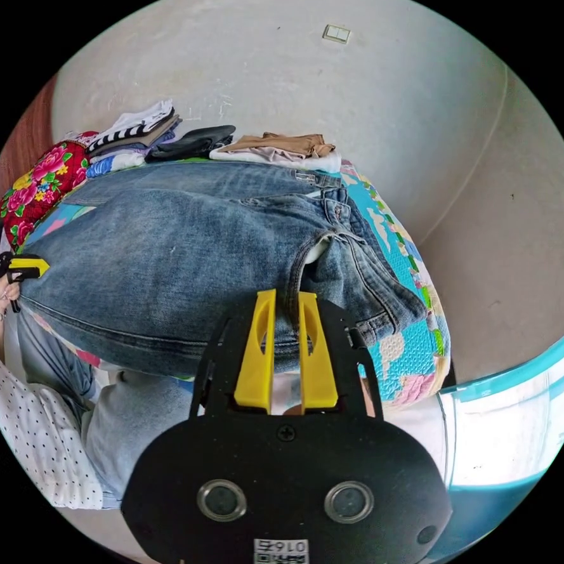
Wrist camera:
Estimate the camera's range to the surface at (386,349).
194 mm
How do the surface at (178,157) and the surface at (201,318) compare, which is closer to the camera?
The surface at (201,318)
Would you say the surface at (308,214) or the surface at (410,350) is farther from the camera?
The surface at (308,214)
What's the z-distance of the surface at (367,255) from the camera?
249 mm
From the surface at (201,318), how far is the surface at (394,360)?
240 mm
